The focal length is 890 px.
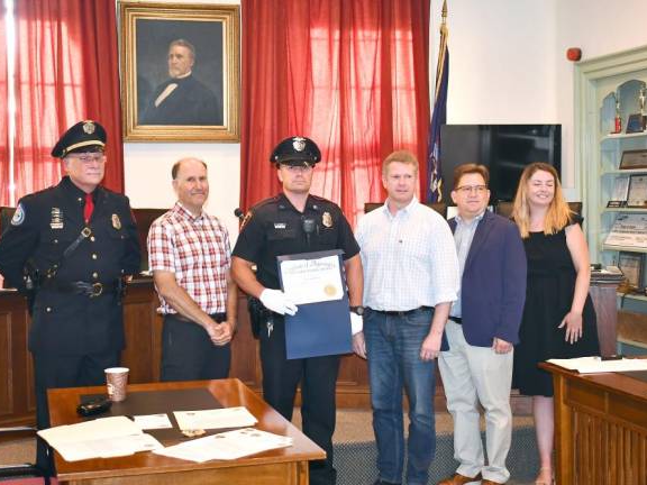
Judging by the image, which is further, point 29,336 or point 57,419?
point 29,336

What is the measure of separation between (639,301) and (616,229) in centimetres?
61

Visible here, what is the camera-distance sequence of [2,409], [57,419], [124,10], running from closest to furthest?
[57,419] < [2,409] < [124,10]

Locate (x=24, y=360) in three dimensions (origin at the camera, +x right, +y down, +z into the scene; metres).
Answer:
(-1.74, 0.69, 5.18)

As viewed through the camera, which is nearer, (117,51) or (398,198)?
(398,198)

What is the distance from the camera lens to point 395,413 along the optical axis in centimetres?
403

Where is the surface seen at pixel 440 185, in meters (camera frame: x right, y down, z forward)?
(0.93, -0.45, 7.07)

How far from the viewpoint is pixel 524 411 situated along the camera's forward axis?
5336 millimetres

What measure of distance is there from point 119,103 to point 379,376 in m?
3.96

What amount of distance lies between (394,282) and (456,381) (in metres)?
0.62

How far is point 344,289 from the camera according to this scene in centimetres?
371

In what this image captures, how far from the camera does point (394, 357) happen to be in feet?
13.1

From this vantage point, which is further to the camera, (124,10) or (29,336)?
(124,10)

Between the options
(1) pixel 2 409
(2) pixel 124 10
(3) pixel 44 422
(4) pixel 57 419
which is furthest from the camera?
(2) pixel 124 10

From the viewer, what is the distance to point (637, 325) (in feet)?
22.5

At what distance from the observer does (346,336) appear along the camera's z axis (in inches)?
147

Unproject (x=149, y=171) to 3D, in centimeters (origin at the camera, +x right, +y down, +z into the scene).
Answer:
(-141, -58, 723)

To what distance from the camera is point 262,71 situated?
23.9 feet

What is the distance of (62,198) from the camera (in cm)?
371

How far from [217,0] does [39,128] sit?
69.6 inches

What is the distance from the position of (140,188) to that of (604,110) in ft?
12.8

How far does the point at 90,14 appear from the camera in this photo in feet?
22.7

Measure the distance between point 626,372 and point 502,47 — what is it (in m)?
5.13
